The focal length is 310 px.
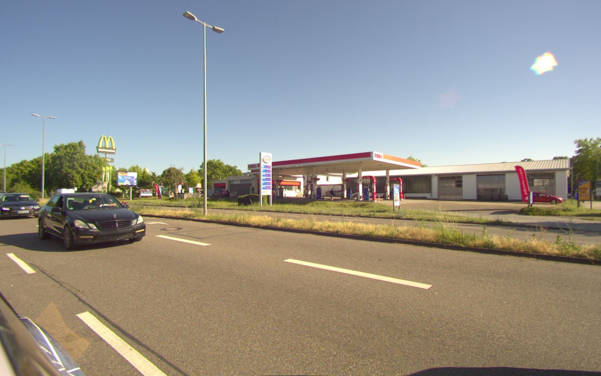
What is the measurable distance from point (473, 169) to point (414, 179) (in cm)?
957

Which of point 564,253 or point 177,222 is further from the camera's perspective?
point 177,222

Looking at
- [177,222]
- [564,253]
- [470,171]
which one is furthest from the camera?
[470,171]

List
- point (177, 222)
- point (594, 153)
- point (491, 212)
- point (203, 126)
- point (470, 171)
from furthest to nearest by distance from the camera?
point (594, 153) > point (470, 171) > point (491, 212) > point (203, 126) > point (177, 222)

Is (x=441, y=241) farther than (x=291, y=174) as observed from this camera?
No

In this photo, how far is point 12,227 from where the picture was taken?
13.9 metres

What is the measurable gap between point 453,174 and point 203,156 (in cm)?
4796

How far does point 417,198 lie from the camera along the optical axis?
5709 centimetres

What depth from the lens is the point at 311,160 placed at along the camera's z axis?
43.5m

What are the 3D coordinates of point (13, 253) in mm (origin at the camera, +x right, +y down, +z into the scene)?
(-7082, 1615, 7833)

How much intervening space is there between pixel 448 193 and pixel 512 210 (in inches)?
1103

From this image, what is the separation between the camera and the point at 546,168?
45.0 metres

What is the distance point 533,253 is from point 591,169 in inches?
3533

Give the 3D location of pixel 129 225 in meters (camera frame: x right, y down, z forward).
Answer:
(-4.87, 1.09, 9.13)

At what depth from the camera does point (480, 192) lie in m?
51.0

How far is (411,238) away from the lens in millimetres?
8758

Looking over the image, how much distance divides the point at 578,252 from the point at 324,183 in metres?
72.2

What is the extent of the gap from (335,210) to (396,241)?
69.4 feet

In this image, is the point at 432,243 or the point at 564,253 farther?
the point at 432,243

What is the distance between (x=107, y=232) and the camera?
8547 millimetres

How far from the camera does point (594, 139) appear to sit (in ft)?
232

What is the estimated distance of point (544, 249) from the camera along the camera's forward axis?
6895 mm

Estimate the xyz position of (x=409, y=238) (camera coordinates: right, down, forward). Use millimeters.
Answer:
(3196, 1407, 8777)
